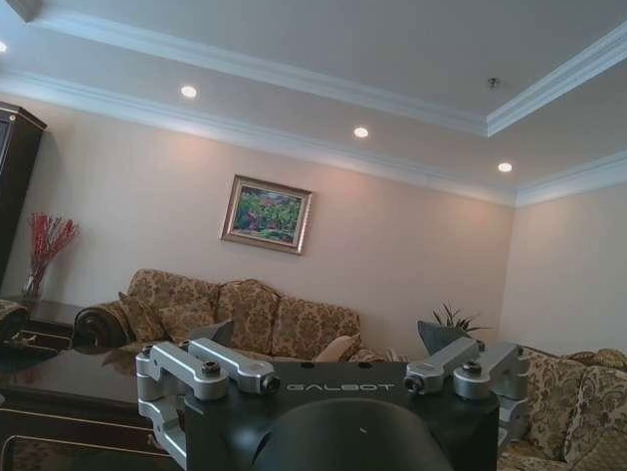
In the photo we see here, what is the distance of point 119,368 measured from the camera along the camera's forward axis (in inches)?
78.13

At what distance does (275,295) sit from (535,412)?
2.19 m

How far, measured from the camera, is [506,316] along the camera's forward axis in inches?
161.01

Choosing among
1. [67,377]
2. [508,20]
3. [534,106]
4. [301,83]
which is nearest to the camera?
[67,377]

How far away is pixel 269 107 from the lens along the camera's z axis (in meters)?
3.41

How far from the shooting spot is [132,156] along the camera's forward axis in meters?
3.74

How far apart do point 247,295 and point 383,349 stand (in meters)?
1.46

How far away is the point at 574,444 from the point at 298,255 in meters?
2.57

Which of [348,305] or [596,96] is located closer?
[596,96]

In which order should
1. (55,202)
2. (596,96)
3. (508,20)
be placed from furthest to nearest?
(55,202)
(596,96)
(508,20)

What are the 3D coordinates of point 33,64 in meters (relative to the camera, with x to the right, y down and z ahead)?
(-2.497, -1.528, 3.420)

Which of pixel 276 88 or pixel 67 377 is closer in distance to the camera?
pixel 67 377

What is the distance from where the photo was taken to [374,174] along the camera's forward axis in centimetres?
410.9

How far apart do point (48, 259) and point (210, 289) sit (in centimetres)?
145.8

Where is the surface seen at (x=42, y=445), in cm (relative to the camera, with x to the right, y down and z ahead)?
(-139.4, 108.1, 195.6)

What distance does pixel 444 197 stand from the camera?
165.63 inches

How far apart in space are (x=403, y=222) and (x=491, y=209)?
1.03 m

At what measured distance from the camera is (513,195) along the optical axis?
14.199 ft

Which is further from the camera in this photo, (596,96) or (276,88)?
(276,88)

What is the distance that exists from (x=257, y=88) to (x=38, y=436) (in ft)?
8.59

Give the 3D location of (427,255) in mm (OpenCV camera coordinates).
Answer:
(1197, 210, 4112)

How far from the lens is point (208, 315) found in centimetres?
330.8

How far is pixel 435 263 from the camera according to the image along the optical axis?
4.12 m
